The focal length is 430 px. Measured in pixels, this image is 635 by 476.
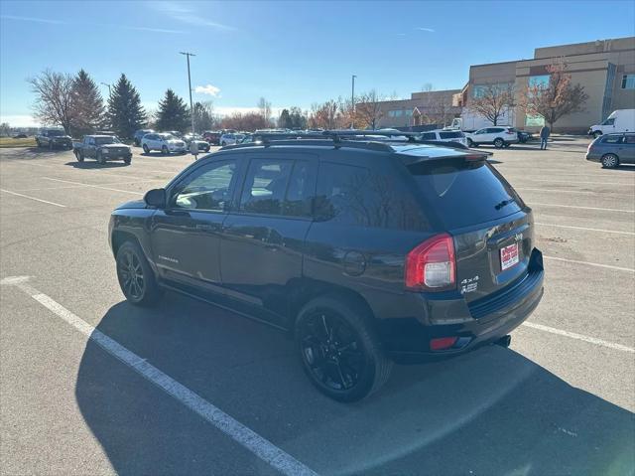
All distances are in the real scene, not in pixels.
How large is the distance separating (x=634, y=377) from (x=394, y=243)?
2.36m

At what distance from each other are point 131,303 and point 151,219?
1.15 meters

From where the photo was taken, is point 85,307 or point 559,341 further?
point 85,307

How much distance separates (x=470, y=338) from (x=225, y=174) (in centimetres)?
251

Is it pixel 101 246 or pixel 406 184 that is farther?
pixel 101 246

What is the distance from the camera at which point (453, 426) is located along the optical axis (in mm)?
2850

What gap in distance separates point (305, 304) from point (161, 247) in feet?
6.42

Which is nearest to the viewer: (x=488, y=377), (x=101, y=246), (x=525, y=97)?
(x=488, y=377)

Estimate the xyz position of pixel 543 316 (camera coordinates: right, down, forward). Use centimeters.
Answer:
(238, 82, 447)

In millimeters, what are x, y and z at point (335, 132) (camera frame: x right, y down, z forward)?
(169, -969, 3918)

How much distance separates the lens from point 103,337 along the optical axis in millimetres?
4152

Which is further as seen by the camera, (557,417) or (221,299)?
(221,299)

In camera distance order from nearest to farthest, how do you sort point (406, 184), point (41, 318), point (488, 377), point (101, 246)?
1. point (406, 184)
2. point (488, 377)
3. point (41, 318)
4. point (101, 246)

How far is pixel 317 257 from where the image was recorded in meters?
3.01

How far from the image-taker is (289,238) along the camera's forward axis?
10.5ft

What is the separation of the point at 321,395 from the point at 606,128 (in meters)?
49.8

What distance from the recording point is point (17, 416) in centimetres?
298

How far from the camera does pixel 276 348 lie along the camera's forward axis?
3.94m

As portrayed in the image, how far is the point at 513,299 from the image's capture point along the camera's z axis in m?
3.06

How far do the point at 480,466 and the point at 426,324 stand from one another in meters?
0.86

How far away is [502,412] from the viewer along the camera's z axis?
2.97m

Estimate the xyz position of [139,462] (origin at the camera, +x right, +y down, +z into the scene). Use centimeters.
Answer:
(-107, 134, 255)

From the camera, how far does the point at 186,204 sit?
4.19 meters
